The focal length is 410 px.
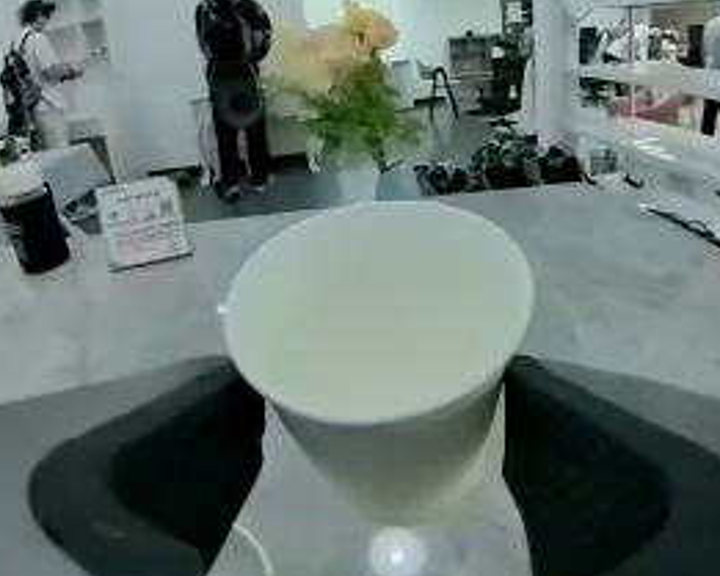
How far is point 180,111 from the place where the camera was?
3215mm

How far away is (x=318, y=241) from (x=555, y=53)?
3.066 metres

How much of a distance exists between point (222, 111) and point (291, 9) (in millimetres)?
1231

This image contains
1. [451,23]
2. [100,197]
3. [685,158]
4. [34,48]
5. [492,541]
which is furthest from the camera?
[451,23]

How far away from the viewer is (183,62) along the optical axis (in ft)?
9.931

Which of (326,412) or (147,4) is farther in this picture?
(147,4)

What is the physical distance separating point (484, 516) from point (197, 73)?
3.732m

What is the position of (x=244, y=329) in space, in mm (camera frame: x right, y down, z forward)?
(-23, 9, 86)

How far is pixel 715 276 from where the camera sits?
371 mm

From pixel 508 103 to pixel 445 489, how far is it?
16.660ft

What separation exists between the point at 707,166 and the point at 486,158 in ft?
4.517

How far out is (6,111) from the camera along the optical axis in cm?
241.7

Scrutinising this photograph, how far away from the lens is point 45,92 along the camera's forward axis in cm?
249.4

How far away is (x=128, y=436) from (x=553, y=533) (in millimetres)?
80

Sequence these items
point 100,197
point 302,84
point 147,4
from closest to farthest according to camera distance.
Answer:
point 302,84 < point 100,197 < point 147,4

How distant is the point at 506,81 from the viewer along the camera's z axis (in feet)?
14.019

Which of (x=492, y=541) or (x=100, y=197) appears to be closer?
(x=492, y=541)

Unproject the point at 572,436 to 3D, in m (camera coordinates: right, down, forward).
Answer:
(0.038, 0.029, 0.074)

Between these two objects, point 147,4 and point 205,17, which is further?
point 147,4

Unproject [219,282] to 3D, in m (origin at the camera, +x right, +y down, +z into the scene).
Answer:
(-0.174, -0.002, 0.516)

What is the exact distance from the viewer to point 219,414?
8.7cm

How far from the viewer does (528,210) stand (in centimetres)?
58.0

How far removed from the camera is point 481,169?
2.441m
